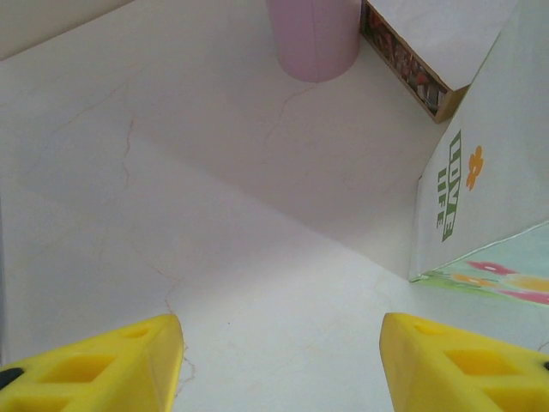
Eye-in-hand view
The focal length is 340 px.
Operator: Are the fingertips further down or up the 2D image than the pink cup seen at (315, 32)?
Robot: Down
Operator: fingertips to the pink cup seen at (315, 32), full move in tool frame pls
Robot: Right by 3.8 cm / up by 8.3 cm / forward by 32.4 cm
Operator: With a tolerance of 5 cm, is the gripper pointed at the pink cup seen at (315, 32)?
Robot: No
